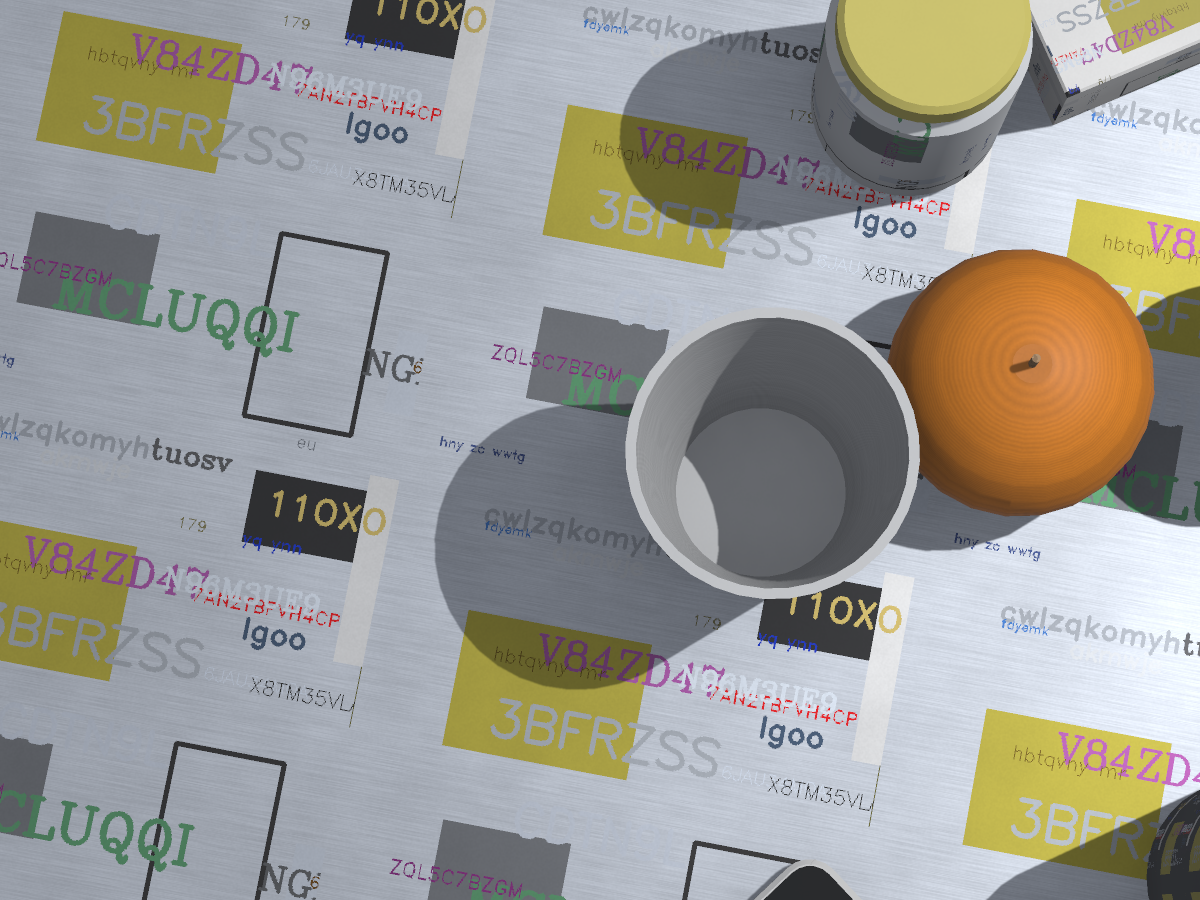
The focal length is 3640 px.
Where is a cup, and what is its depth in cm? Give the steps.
Pixel: (772, 453)
Opposite edges: (633, 406), (911, 499)
Size in the image = √((911 - 633)² + (499 - 406)²) = 293 px
Physical size ≈ 8.3 cm
Depth = focal length × physical size / size in the image = 3640 × 8.3 / 293 = 103.1 cm
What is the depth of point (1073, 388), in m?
1.057
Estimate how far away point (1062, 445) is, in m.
1.059
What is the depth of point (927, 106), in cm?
102.9
